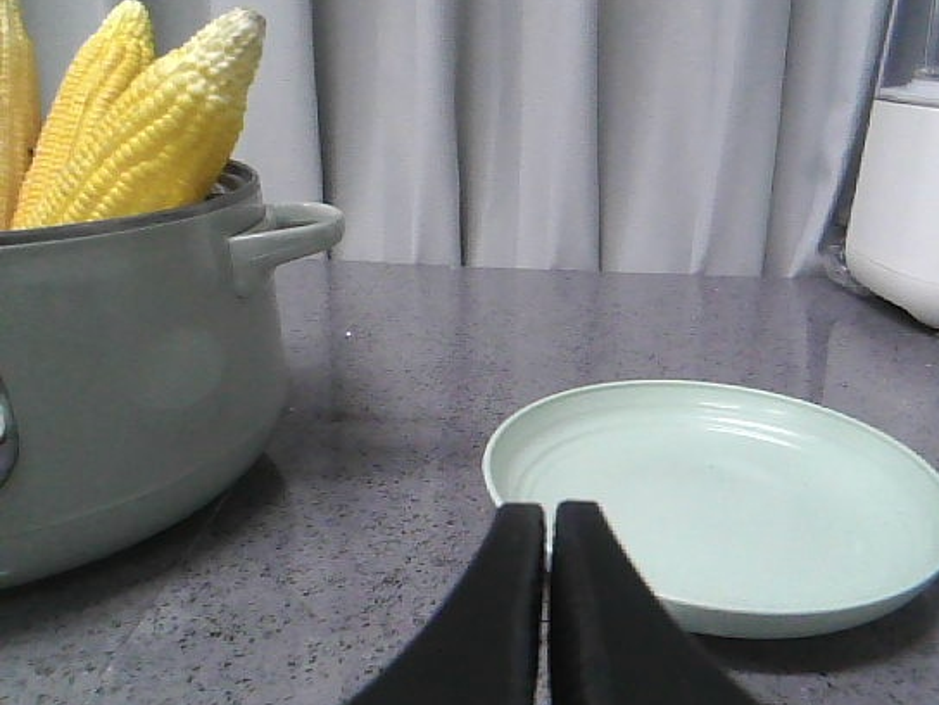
| the pot located at <144, 374> distance (gripper tips) (m) | 0.231 |
